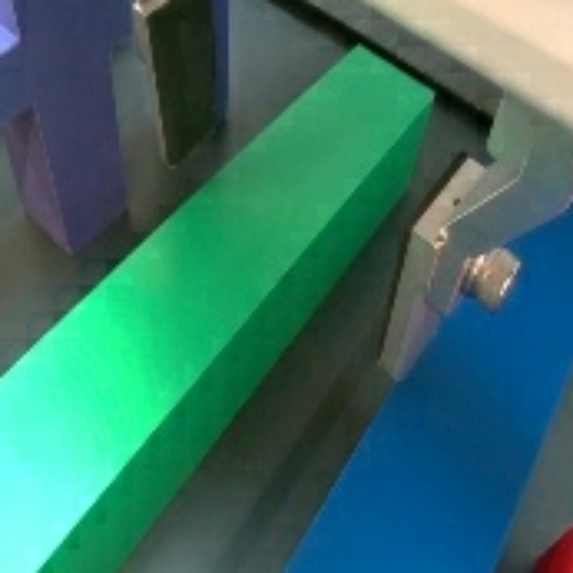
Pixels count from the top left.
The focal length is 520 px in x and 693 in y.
How much distance separates the camera from point <415, 554>? (Unit: millimeters) Number only.
116
How much distance separates the camera from point <286, 296>? (Unit: millimeters) Number only.
163
How much distance separates the camera from point <425, 428>? (Unit: millimeters) Number only.
133
How much distance separates the camera from point <495, 213>? (Unit: millimeters) Number only.
100
How much distance separates the camera from point <412, 163>? (Unit: millimeters) Number only.
223
How much distance separates the camera from point <382, 508>? (Unit: millimeters) Number only.
121
